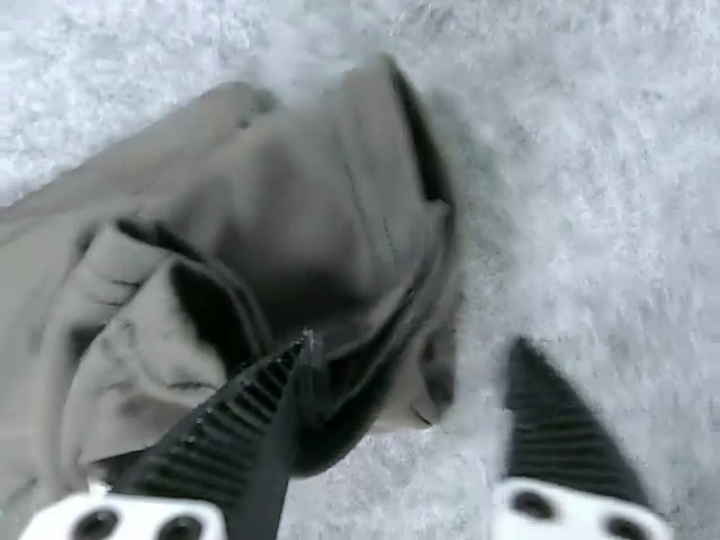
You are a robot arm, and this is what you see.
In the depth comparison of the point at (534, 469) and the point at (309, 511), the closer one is the point at (534, 469).
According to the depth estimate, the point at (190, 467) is 8.5cm from the camera.
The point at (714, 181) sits 19.7cm from the camera.
